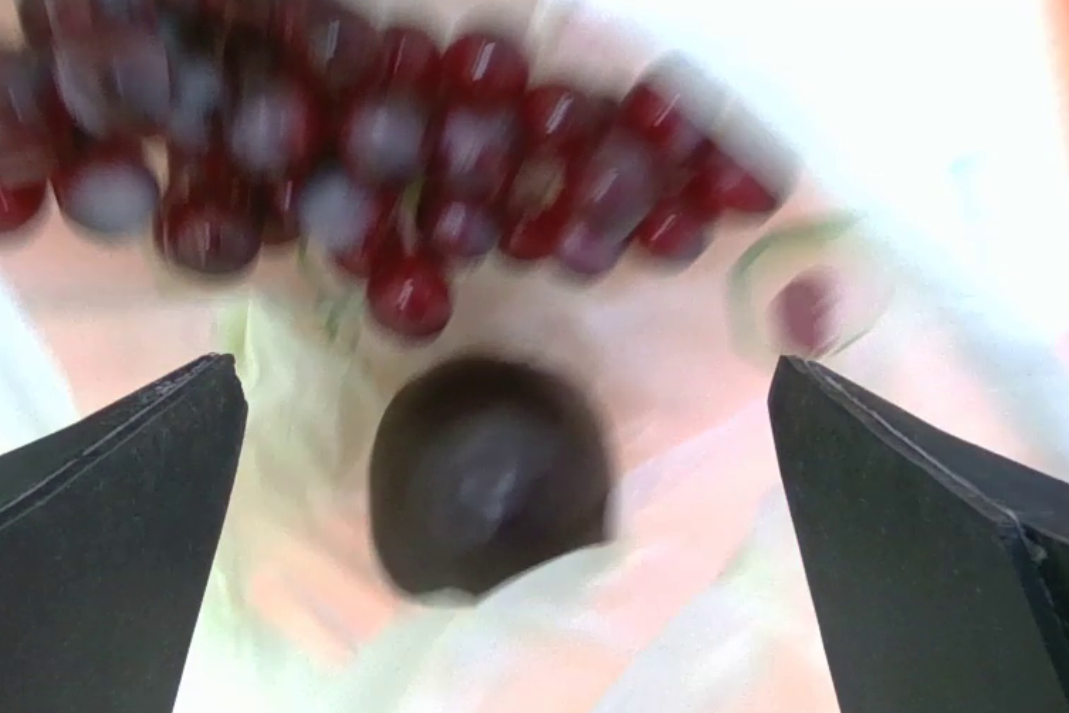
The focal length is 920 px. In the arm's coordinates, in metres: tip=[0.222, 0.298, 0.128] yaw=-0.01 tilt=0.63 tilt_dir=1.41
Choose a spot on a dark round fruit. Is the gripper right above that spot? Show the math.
Dark round fruit: pixel (491, 475)
Spot straight below the gripper: (470, 252)
Error right in the image: about 0.001 m
Error up in the image: about -0.048 m
Image right, in the arm's axes = (cos(yaw), sin(yaw)) = (cos(-0.01), sin(-0.01)) = (1.000, -0.010)
Image up, in the arm's axes = (-sin(yaw), cos(yaw)) = (0.010, 1.000)
Move = error right * image right + error up * image up = 0.001 * (1.000, -0.010) + (-0.048) * (0.010, 1.000) = (0.001, -0.048) m
Goal = tip + move = (0.222, 0.298) + (0.001, -0.048) = (0.223, 0.250) m
Distance to move = sqrt(0.001^2 + (-0.048)^2) = 0.048 m
Lined up (within 0.02 m)? 0.048 >= 0.02, so no
